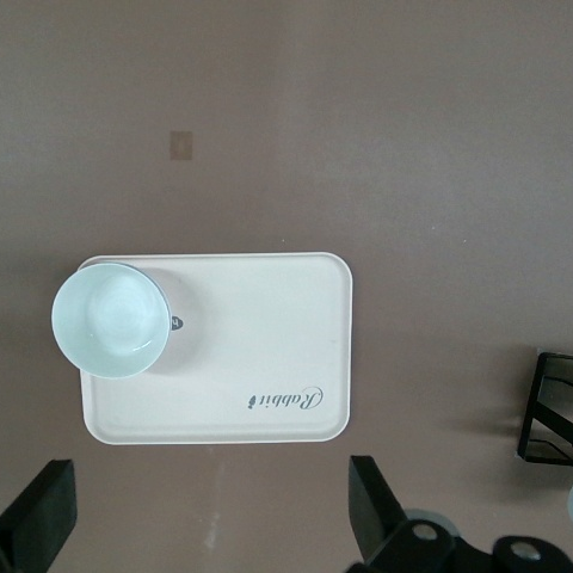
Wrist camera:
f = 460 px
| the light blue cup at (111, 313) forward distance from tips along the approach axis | 34.2 centimetres |
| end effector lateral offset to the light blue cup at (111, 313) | 13.4 centimetres left |
